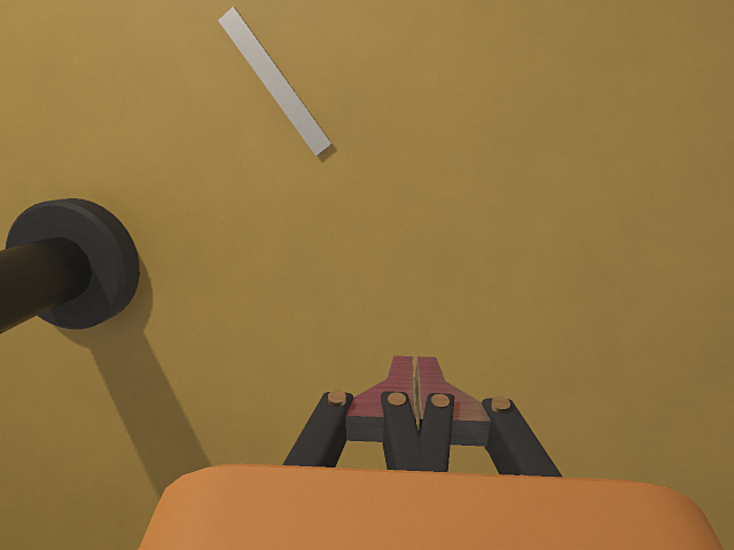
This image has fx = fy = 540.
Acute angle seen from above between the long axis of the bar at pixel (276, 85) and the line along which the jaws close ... 52 degrees
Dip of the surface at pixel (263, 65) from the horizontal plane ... 0 degrees
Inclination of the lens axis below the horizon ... 74 degrees
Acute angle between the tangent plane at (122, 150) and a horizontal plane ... 0 degrees
